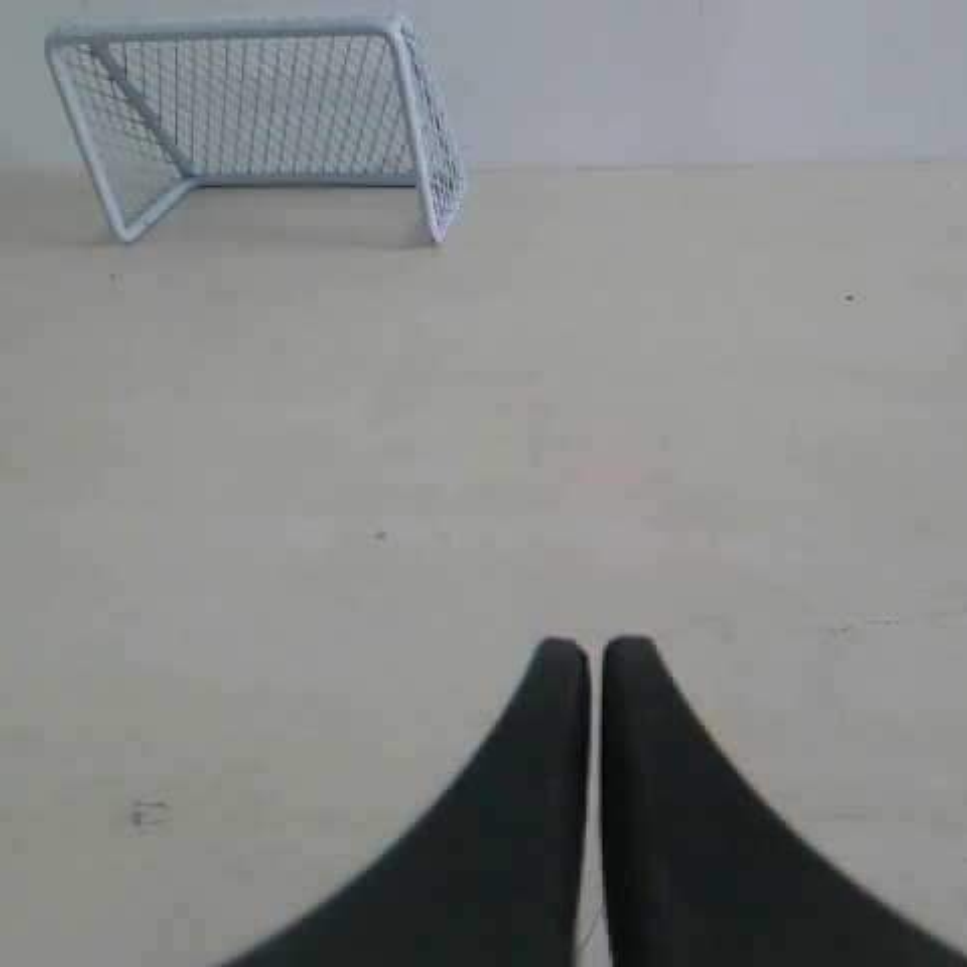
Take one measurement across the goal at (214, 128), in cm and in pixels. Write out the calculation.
Actual span ≈ 21.4 cm
Endpoints: (73, 128), (452, 128)
Apparent span = 452 − 73 = 379 px
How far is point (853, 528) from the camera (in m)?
0.381
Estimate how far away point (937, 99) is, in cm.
61.9
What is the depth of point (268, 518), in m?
0.406
